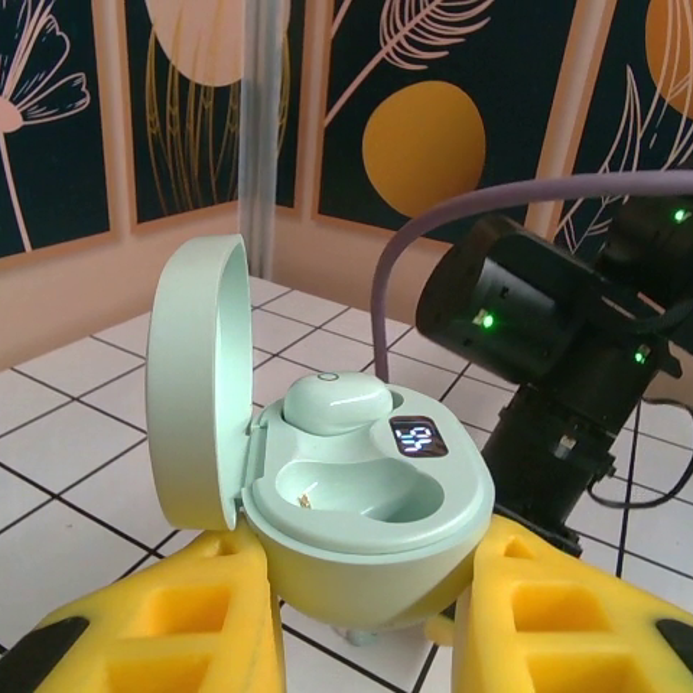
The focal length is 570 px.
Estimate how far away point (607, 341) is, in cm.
28.1
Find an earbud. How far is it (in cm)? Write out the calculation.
Location: (325, 403)
Edges: (283, 404), (393, 404)
Apparent size = 393 - 283 = 110 px
Real size ≈ 2.1 cm
Distance from the camera = focal length * real size / apparent size = 570 * 2.1 / 110 = 10.9 cm
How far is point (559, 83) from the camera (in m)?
0.673
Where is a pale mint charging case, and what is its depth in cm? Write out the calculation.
Location: (367, 527)
Edges: (151, 334), (461, 591)
Apparent size = sqrt((461 - 151)^2 + (591 - 334)^2) = 403 px
Real size ≈ 5.5 cm
Distance from the camera = focal length * real size / apparent size = 570 * 5.5 / 403 = 7.8 cm
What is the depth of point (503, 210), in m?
0.753
